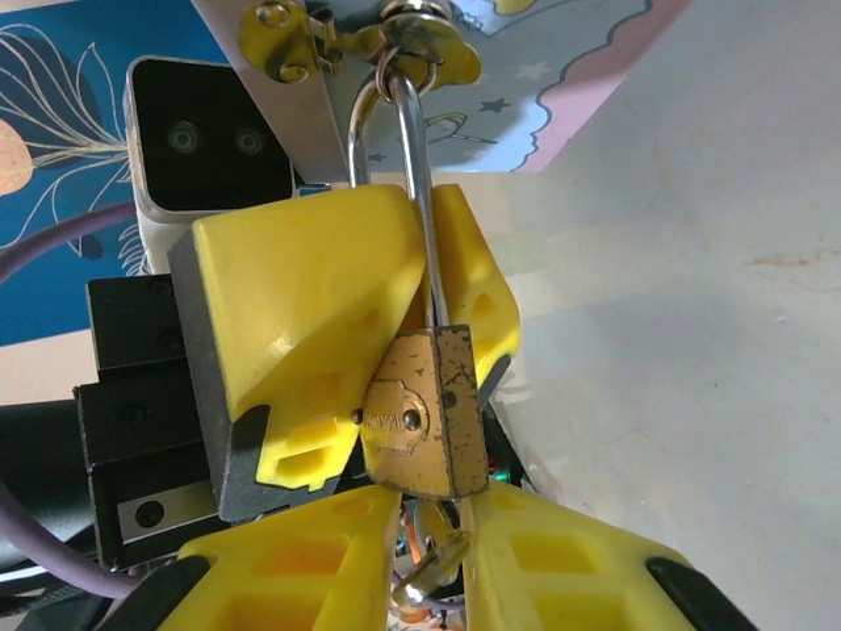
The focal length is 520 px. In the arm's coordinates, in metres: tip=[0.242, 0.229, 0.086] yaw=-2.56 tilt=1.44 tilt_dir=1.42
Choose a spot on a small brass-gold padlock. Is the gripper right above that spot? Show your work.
Small brass-gold padlock: at (418, 426)
Where the gripper would land: (827, 418)
Gap right in the image ≈ -0.011 m
Gap up in the image ≈ 0.019 m
Image right, in the arm's axes = (cos(yaw), sin(yaw)) = (cos(-2.56), sin(-2.56)) = (-0.836, -0.549)
Image up, in the arm's axes = (-sin(yaw), cos(yaw)) = (0.549, -0.836)
Move = gap right * image right + gap up * image up = -0.011 * (-0.836, -0.549) + 0.019 * (0.549, -0.836) = (0.020, -0.010) m
New position = tip + move = (0.242, 0.229) + (0.020, -0.010) = (0.262, 0.219) m
Length of the move = sqrt(0.020^2 + (-0.010)^2) = 0.022 m
Lined up (within 0.02 m)? 0.022 >= 0.02, so no
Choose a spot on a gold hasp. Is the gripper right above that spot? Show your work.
Gold hasp: at (283, 37)
Where the gripper would land: (827, 418)
Gap right in the image ≈ -0.072 m
Gap up in the image ≈ 0.035 m
Image right, in the arm's axes = (cos(yaw), sin(yaw)) = (cos(-2.56), sin(-2.56)) = (-0.836, -0.549)
Image up, in the arm's axes = (-sin(yaw), cos(yaw)) = (0.549, -0.836)
Move = gap right * image right + gap up * image up = -0.072 * (-0.836, -0.549) + 0.035 * (0.549, -0.836) = (0.079, 0.010) m
New position = tip + move = (0.242, 0.229) + (0.079, 0.010) = (0.321, 0.239) m
Length of the move = sqrt(0.079^2 + 0.010^2) = 0.080 m
Lined up (within 0.02 m)? 0.080 >= 0.02, so no
